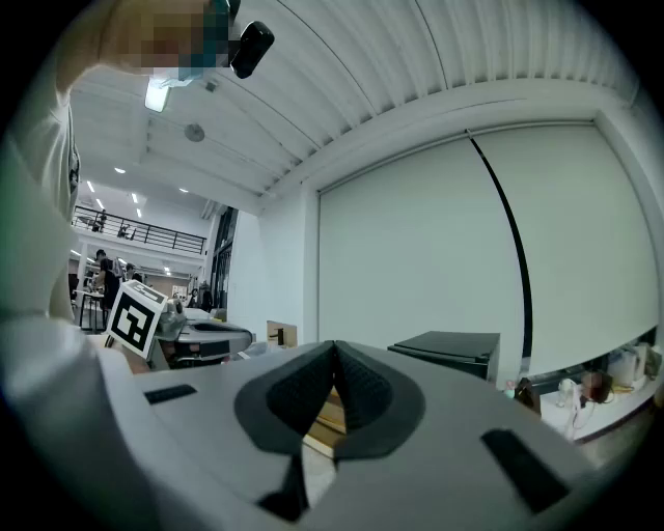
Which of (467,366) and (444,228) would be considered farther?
(444,228)

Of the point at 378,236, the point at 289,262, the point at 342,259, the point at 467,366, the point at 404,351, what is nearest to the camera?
the point at 467,366

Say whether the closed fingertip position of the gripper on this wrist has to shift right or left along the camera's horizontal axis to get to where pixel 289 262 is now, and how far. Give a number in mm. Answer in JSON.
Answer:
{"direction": "left", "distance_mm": 518}

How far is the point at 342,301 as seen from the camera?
1.464 meters

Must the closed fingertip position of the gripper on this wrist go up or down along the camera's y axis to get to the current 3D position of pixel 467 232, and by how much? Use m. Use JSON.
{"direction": "up", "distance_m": 0.283}

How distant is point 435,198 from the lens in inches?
43.27

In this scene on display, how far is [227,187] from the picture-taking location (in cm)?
199.8

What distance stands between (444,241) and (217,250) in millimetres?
6638

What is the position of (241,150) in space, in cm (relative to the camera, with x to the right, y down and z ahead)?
(-115.1, -137.8, 147.8)

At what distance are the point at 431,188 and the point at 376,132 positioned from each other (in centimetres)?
76.0

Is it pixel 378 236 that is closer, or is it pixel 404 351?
pixel 404 351

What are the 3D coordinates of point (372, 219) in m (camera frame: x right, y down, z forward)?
(0.344, -0.423, 1.414)

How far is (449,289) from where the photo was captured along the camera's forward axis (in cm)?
95.8

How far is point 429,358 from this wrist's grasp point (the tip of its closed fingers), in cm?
53.9

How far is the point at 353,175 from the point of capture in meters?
1.617

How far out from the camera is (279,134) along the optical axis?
4.480 feet

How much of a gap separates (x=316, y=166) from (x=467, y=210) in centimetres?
159.8

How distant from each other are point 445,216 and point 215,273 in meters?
6.434

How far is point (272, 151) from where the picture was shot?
1.597 meters

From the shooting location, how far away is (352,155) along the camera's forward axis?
1.425 meters

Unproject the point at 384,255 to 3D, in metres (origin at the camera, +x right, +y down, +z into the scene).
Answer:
(0.409, -0.075, 1.296)

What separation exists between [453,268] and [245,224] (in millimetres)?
3429

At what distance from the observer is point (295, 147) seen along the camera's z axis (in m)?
1.580

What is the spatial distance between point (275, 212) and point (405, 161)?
1.819m

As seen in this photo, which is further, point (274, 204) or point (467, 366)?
point (274, 204)

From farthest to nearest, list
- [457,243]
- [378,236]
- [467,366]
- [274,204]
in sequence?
[274,204], [378,236], [457,243], [467,366]

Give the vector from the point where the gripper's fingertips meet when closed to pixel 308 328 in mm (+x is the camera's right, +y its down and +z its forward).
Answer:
(-270, 588, 1388)
